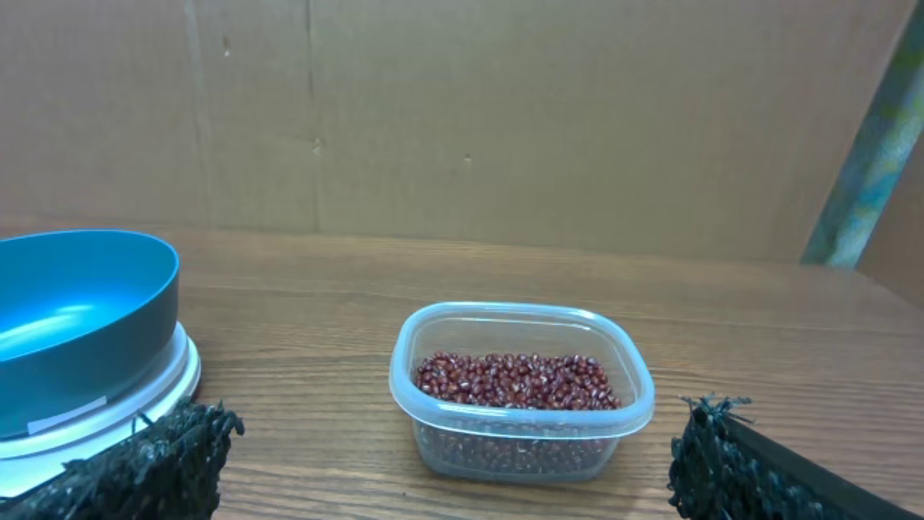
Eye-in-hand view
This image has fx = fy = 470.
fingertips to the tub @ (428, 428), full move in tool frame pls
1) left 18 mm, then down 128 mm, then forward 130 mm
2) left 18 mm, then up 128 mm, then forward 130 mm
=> 1
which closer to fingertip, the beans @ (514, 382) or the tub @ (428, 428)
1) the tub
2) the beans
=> 1
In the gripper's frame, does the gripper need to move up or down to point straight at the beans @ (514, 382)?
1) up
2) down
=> 2
